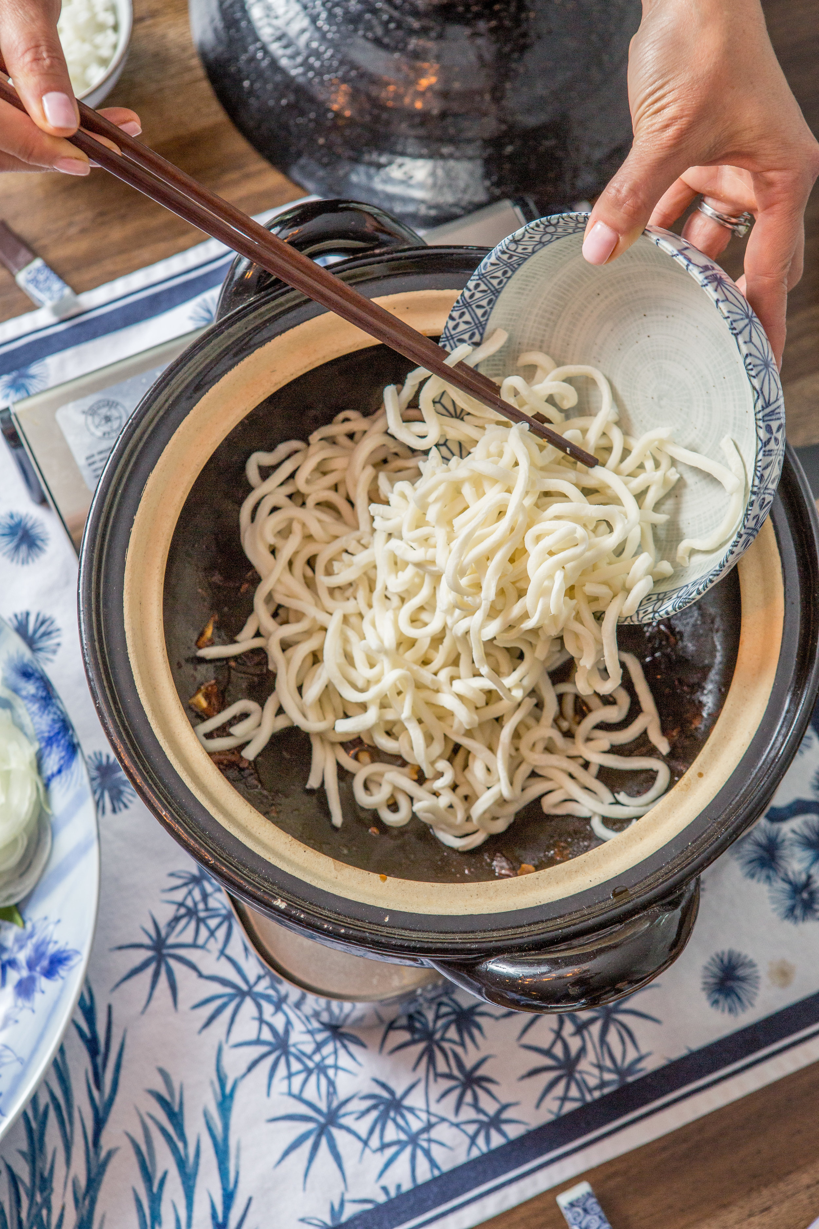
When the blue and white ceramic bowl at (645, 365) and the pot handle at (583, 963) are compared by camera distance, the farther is the blue and white ceramic bowl.
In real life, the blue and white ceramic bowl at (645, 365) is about 16 cm long.
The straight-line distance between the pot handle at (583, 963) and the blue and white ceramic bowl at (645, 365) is 25 cm.
